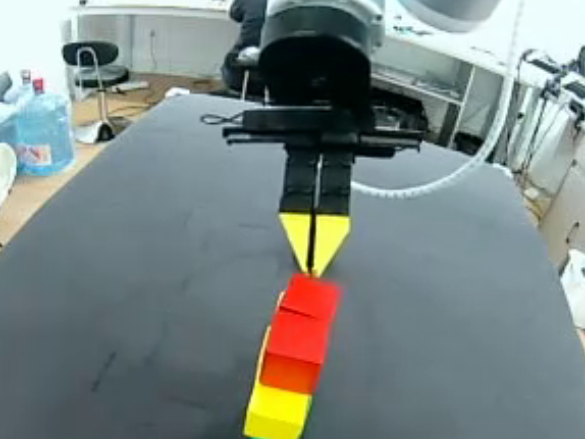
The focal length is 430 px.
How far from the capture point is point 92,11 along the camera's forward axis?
2.400m

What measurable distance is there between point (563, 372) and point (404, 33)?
2431mm

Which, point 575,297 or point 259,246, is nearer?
point 259,246

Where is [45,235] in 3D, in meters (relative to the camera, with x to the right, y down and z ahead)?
(-0.272, 0.007, 0.423)

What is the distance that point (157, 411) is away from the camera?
0.928 ft

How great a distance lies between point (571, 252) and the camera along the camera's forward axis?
1.787 m

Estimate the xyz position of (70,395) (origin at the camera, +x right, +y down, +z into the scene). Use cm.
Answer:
(-17.1, 12.9, 27.7)

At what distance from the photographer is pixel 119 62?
3.272m

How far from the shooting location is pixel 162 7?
7.708 feet

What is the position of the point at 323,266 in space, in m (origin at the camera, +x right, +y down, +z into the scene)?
(0.019, 0.029, 0.269)

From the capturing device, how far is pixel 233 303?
388mm

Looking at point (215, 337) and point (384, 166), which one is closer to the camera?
point (215, 337)

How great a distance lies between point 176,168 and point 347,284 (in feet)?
0.954

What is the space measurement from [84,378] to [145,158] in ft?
1.209

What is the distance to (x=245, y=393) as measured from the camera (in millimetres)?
312

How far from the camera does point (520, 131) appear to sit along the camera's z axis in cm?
261.2

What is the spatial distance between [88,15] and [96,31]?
0.198 m

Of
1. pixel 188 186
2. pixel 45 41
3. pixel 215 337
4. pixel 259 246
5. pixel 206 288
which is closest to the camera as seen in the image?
pixel 215 337

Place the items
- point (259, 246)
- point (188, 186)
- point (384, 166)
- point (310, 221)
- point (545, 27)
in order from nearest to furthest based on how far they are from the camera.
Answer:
point (310, 221), point (259, 246), point (188, 186), point (384, 166), point (545, 27)

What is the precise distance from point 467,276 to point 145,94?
2937 millimetres

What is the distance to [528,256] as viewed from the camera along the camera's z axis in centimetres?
56.3

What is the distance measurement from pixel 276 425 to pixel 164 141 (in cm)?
52.3

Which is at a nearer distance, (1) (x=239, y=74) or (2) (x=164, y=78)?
(1) (x=239, y=74)
